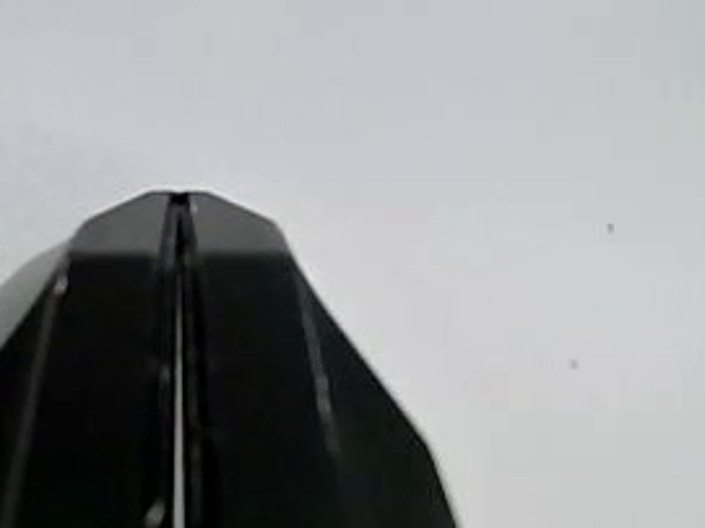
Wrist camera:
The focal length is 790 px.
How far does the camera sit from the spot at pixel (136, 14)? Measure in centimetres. Its depth is about 10.9 centimetres.
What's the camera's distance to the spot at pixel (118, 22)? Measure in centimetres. Roughly 10.7 centimetres from the viewpoint.
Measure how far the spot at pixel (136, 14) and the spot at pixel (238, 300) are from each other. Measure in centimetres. It's about 5.4 centimetres.
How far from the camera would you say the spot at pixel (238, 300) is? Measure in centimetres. 7.8 centimetres, roughly.
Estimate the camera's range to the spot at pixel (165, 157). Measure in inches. Approximately 4.2 inches.
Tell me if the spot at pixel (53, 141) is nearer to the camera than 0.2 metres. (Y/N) Y
